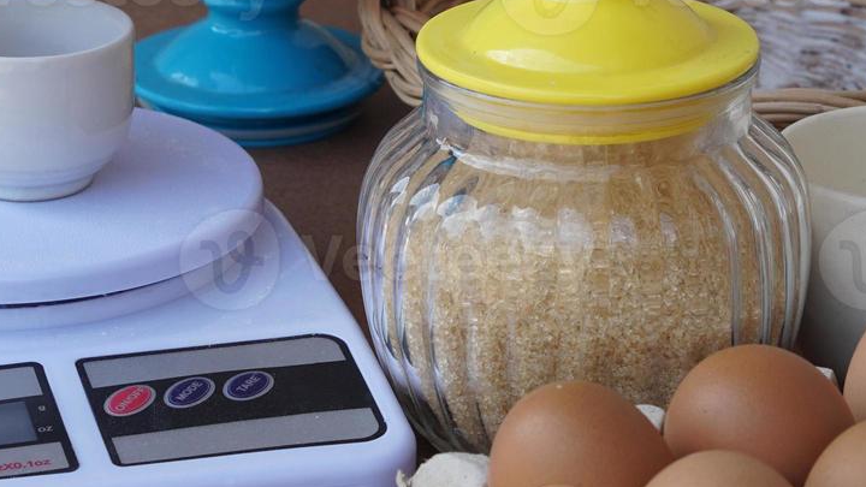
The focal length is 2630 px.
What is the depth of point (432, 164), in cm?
69.6
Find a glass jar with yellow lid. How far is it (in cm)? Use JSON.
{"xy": [576, 195], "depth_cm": 67.2}
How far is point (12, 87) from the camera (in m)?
0.73
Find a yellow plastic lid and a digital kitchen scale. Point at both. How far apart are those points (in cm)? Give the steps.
Yellow plastic lid: pixel (587, 29), depth ≈ 66.9 cm
Digital kitchen scale: pixel (29, 351), depth ≈ 71.3 cm
Difference across the image ≈ 17.1 cm
Depth difference = 71.3 - 66.9 = 4.4 cm
Distance = √(difference across the image² + depth difference²) = √(17.1² + 4.4²) = 17.7 cm
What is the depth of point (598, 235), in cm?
66.7
